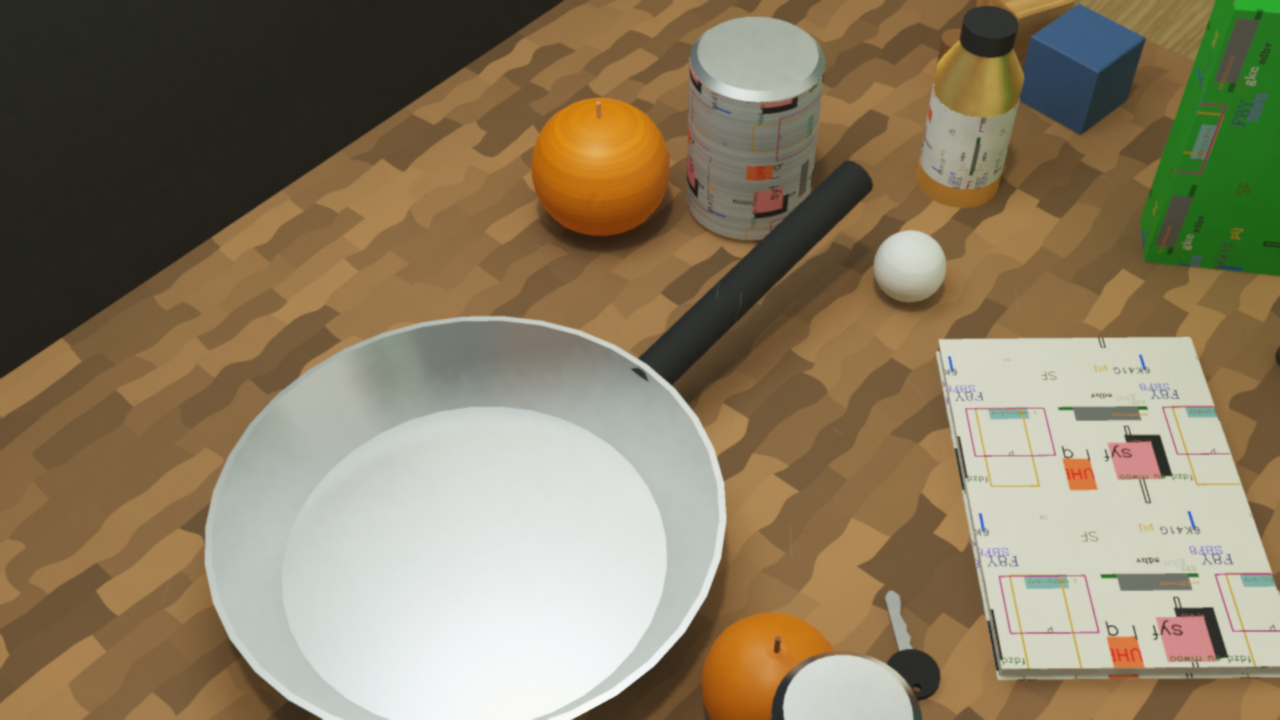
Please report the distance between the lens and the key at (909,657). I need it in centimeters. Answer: 67.1
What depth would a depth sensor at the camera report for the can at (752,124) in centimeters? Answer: 78.6
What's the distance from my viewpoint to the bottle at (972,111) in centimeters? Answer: 82.0
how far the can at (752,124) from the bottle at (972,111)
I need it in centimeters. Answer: 13.1
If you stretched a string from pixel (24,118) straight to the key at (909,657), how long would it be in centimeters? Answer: 55.4
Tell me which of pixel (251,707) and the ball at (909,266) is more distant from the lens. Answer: ball at (909,266)
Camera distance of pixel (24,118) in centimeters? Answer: 80.7
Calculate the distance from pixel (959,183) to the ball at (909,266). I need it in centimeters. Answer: 9.4
